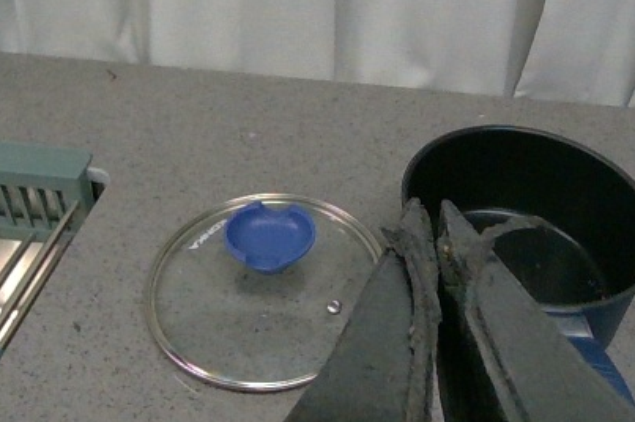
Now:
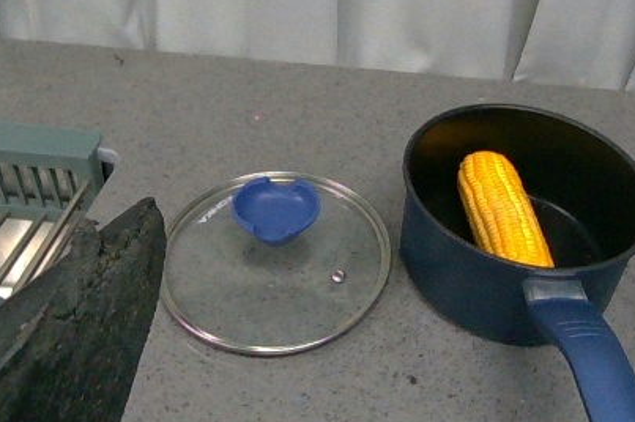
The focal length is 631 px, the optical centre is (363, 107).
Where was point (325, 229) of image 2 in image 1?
[321, 254]
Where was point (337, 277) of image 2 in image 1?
[333, 308]
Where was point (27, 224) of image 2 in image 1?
[16, 244]
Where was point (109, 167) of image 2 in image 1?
[99, 187]
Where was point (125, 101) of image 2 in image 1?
[116, 117]
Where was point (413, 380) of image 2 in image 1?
hidden
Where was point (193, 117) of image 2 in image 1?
[186, 134]
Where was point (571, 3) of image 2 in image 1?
[574, 18]
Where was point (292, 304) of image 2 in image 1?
[286, 336]
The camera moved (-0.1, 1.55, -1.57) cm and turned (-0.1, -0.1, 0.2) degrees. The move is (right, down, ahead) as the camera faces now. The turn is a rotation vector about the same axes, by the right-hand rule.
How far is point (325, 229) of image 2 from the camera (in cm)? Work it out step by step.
Same point in image 1: (321, 254)
Lens distortion: small
Without the rotation = (321, 254) rotated by (0.1, 0.1, -0.2) degrees = (323, 253)
Disparity in y = 253 - 229 = 24 px
Pixels from centre = 253 - 107 = 146 px
Depth = (focal length × move down - pixels from centre × move ahead) / disparity = (631 × 1.55 - 146 × (-1.57)) / 24 = (978.05 - (-229.22)) / 24 = 1207.27 / 24 = 50.3 cm
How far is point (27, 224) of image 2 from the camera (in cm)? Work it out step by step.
Same point in image 1: (16, 244)
Lens distortion: small
Without the rotation = (16, 244) rotated by (0.1, 0.1, -0.2) degrees = (18, 244)
Disparity in y = 244 - 224 = 20 px
Pixels from centre = 244 - 107 = 137 px
Depth = (focal length × move down - pixels from centre × move ahead) / disparity = (631 × 1.55 - 137 × (-1.57)) / 20 = (978.05 - (-215.09)) / 20 = 1193.14 / 20 = 59.7 cm
